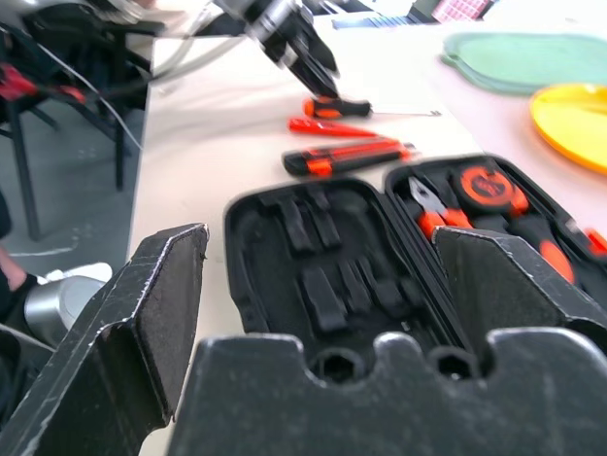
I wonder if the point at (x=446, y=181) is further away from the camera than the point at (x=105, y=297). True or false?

true

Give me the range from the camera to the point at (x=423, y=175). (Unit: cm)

37.2

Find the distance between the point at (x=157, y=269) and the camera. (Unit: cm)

6.7

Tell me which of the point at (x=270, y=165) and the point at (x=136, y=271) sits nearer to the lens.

point at (x=136, y=271)

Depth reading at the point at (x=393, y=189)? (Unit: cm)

36.6

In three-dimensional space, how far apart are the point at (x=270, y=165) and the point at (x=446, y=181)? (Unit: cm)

17.8

